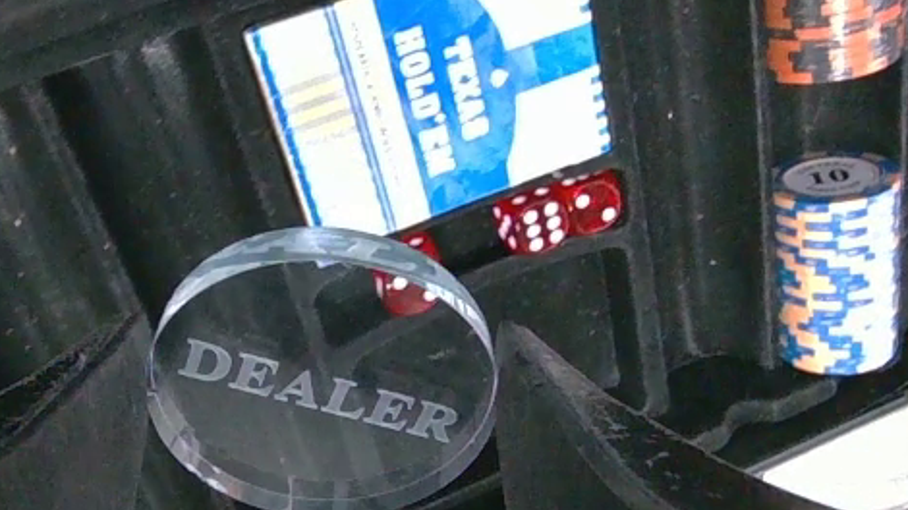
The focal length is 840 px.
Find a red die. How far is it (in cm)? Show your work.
Pixel: (532, 226)
Opposite edges: (499, 235), (564, 211)
Size in pixels = sqrt((564 - 499)**2 + (235 - 211)**2) = 69 px
Real size ~ 2.1 cm
Distance = focal length * real size / size in pixels = 840 * 2.1 / 69 = 25.6 cm
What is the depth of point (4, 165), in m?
0.214
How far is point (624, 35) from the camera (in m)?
0.235
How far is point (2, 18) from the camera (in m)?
0.155
